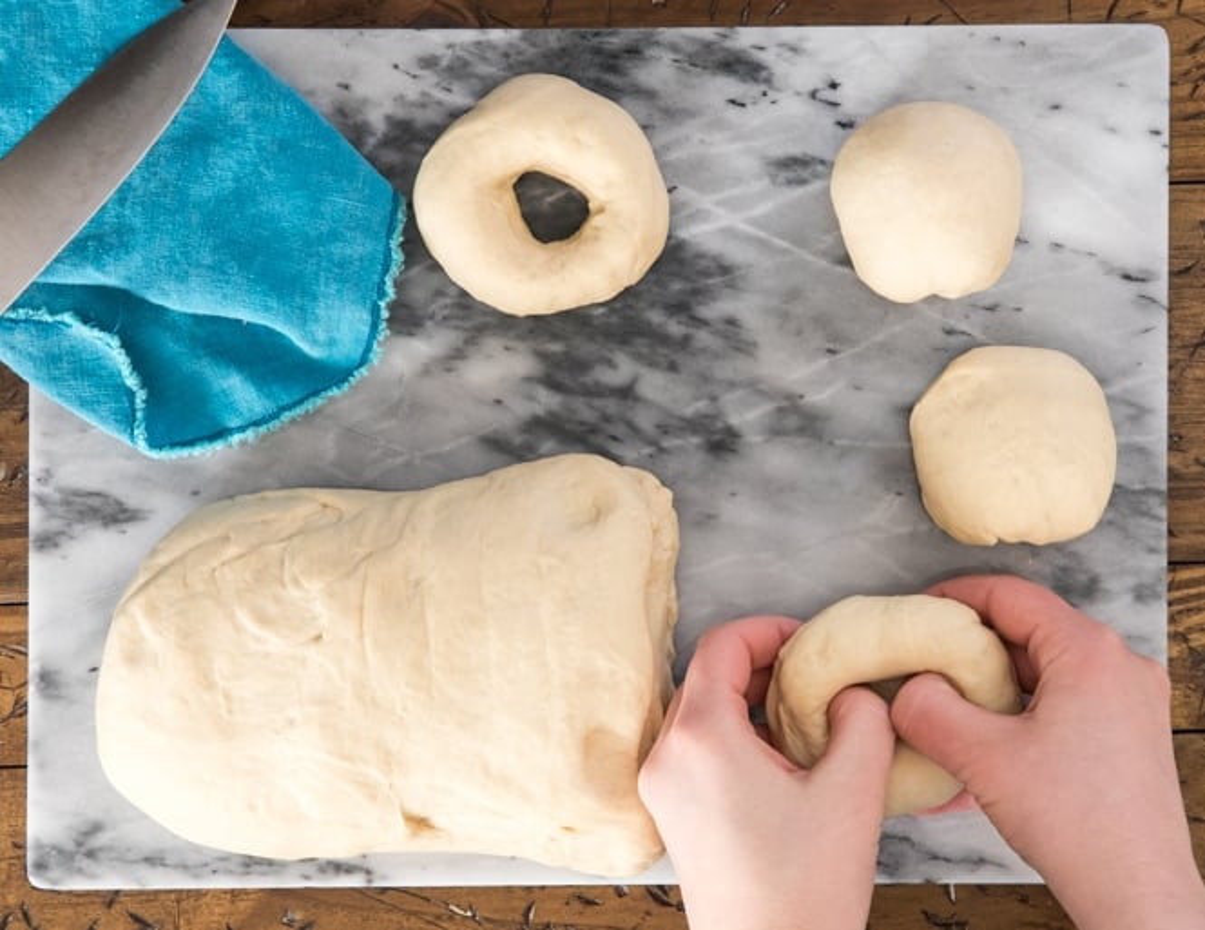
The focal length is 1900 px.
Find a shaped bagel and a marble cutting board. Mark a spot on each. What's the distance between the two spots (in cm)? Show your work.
Shaped bagel: pixel (885, 662), depth ≈ 64.7 cm
Marble cutting board: pixel (671, 370), depth ≈ 69.6 cm
Difference across the image ≈ 12.4 cm
Depth difference = 69.6 - 64.7 = 4.9 cm
Distance = sqrt(difference across the image^2 + depth difference^2) = sqrt(12.4^2 + 4.9^2) = 13.3 cm
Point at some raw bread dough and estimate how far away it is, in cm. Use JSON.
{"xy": [401, 668], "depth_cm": 63.5}
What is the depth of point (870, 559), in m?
0.692
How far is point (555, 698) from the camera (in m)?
0.630
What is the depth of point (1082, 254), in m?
0.691
